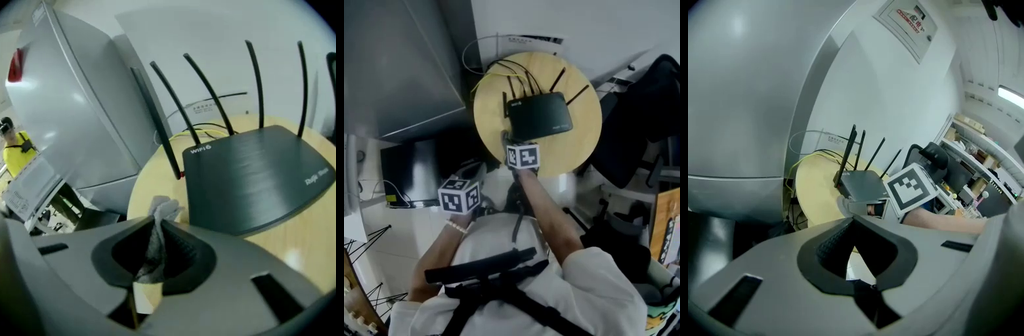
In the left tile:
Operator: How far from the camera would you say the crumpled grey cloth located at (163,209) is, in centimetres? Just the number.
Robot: 11.8
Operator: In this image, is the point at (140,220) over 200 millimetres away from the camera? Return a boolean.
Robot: false
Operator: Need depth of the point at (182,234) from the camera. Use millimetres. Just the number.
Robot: 73
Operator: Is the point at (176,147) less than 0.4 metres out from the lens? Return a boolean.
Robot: true
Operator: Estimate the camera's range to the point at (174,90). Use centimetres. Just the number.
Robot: 39.0
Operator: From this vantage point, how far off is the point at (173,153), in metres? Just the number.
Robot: 0.164
